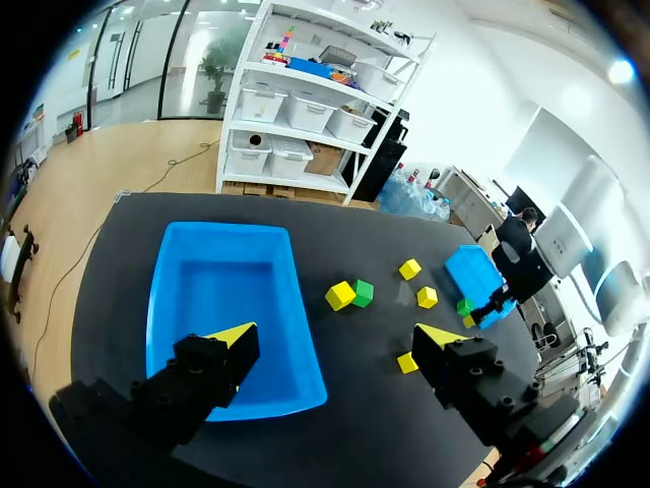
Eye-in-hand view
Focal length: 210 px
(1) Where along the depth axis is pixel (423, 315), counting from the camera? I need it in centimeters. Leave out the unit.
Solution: 38.5
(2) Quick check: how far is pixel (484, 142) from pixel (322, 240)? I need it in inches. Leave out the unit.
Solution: 127.0
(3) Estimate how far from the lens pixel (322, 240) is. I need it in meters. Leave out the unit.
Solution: 0.411
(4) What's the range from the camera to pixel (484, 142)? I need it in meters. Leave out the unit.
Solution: 2.244
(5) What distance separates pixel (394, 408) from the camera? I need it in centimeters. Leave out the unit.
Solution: 24.0
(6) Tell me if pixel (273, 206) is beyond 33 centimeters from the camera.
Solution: Yes.
